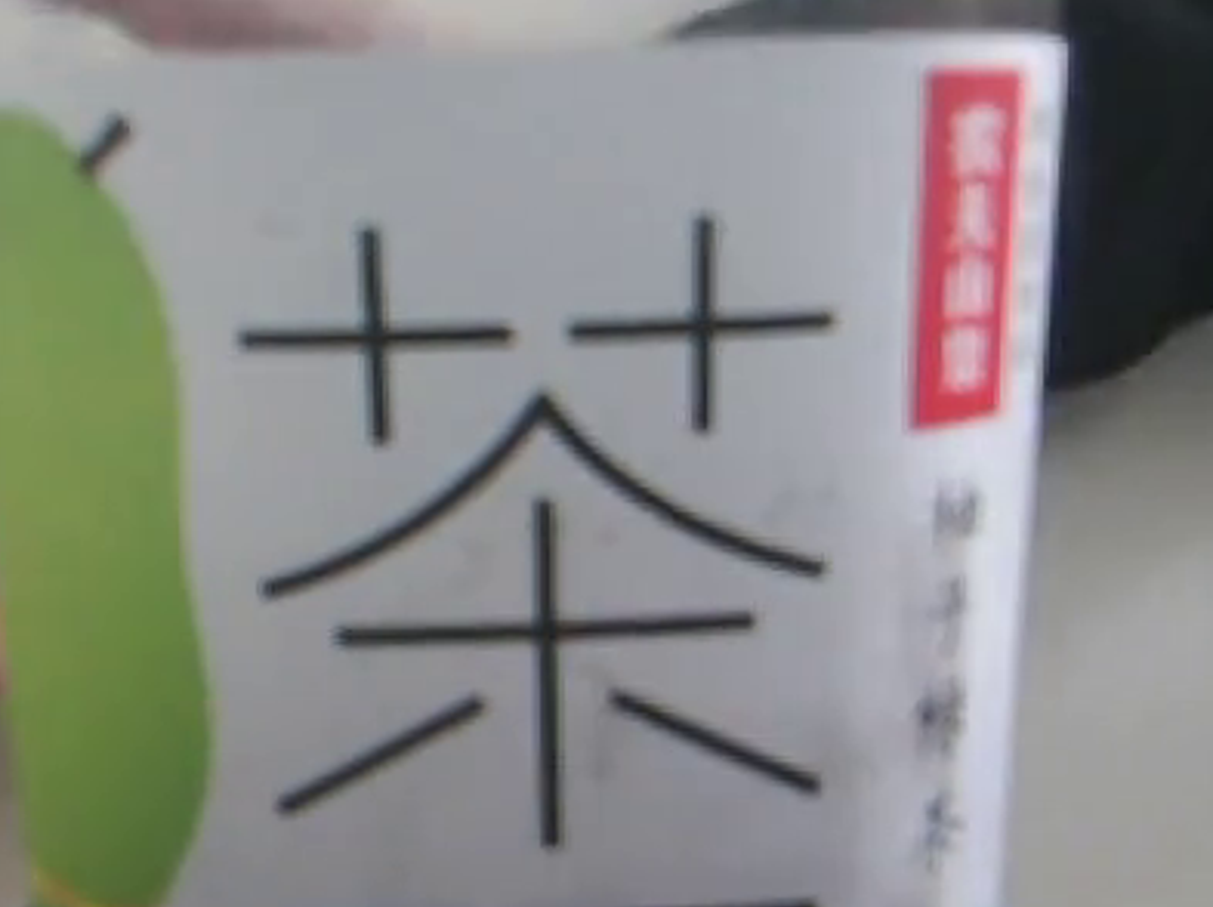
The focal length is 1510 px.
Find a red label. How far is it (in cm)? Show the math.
Position in the image: (973, 103)
Endpoints: (960, 423), (977, 71)
Span in pixels = √((977 - 960)² + (423 - 71)²) = 352 px
Physical span ≈ 1.6 cm
Depth = focal length · physical span / span in pixels = 1510 · 1.6 / 352 = 6.9 cm
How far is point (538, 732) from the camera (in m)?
0.075
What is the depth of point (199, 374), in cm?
7.1
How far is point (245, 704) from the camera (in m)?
0.075
